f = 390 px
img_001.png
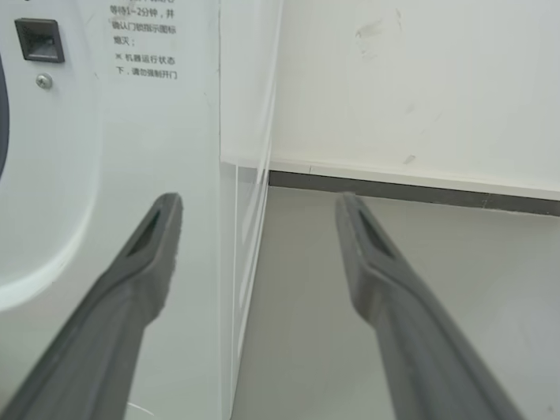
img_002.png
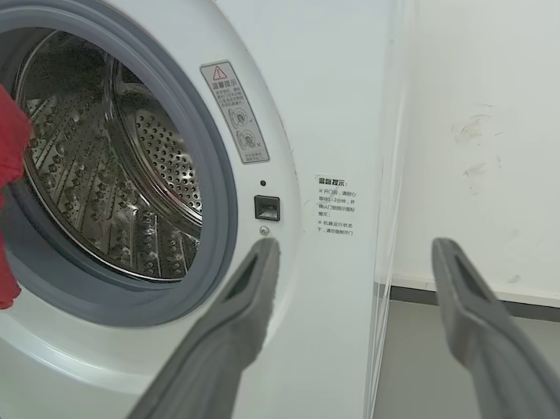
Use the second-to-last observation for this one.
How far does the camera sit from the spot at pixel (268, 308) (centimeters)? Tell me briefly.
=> Somewhere near 66.4cm.
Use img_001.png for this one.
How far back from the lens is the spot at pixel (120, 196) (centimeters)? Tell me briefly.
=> It's 22.6cm away.
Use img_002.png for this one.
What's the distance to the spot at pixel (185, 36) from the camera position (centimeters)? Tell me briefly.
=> The depth is 31.8cm.
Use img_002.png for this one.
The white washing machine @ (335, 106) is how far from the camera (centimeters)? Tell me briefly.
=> It's 27.7cm away.
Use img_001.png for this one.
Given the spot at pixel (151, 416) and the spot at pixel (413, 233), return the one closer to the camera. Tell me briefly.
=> I'd say the spot at pixel (151, 416).
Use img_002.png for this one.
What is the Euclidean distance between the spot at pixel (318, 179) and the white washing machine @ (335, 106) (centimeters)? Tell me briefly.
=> approx 5.7cm
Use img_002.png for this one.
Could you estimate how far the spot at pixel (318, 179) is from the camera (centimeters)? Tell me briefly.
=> It's about 30.2cm away.
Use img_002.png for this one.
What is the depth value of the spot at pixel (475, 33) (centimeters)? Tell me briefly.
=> I'd say 74.2cm.
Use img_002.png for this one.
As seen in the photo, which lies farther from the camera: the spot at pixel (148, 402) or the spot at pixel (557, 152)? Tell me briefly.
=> The spot at pixel (557, 152) sits farther back.
